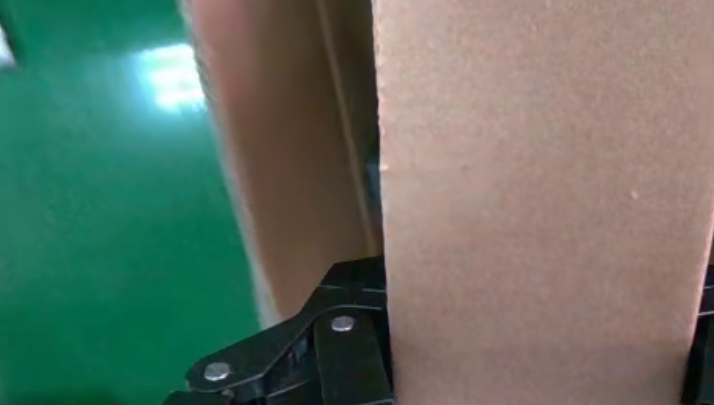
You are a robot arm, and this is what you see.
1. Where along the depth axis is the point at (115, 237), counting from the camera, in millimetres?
1469mm
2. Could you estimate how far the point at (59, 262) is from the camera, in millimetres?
1530mm
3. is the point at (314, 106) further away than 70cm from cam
nope
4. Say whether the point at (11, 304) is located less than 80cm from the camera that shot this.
nope
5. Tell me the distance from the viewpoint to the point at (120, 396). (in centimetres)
166.9cm
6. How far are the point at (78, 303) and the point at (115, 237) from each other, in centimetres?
21.1cm
